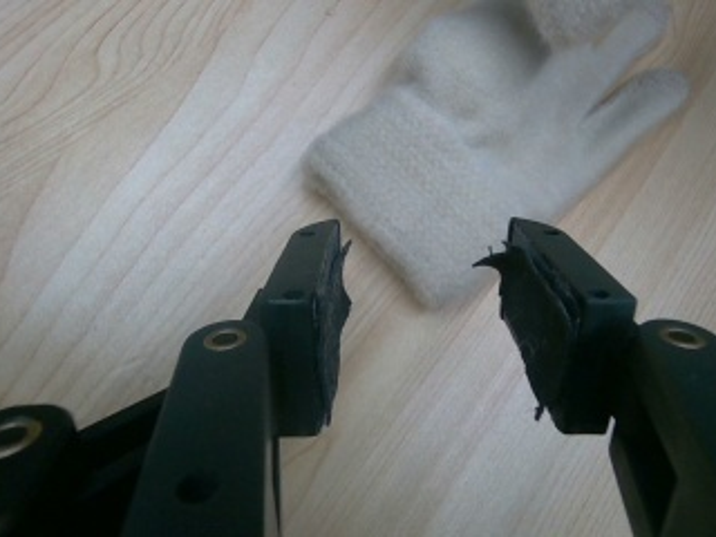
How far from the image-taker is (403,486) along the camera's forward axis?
153 millimetres

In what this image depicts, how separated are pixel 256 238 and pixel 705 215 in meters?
0.188

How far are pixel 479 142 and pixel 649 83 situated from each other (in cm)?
9.6

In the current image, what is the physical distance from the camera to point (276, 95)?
192 millimetres

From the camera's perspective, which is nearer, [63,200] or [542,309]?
[542,309]

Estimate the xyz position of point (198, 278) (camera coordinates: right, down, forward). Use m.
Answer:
(-0.053, 0.003, 0.166)

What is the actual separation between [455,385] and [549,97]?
0.392 ft

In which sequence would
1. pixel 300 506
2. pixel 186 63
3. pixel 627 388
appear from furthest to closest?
pixel 186 63
pixel 300 506
pixel 627 388

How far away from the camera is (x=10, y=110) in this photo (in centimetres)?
17.7

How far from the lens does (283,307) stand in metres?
0.079

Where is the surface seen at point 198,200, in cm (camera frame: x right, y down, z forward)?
(-5.6, -2.4, 17.5)

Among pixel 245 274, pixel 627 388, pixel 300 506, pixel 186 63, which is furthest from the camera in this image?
pixel 186 63

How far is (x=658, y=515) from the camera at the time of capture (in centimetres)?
6.2

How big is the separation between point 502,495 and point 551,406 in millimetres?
90

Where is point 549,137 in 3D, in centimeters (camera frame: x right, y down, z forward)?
(7.6, -5.2, 18.8)

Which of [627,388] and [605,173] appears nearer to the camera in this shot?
[627,388]

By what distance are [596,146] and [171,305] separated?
0.173 meters

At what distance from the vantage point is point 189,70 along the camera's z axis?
0.191 metres

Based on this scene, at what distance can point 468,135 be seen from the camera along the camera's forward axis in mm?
172

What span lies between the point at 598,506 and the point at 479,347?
65 millimetres

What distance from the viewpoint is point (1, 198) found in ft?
0.548

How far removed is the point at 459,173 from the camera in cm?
17.1

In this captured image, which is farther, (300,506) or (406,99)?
(406,99)
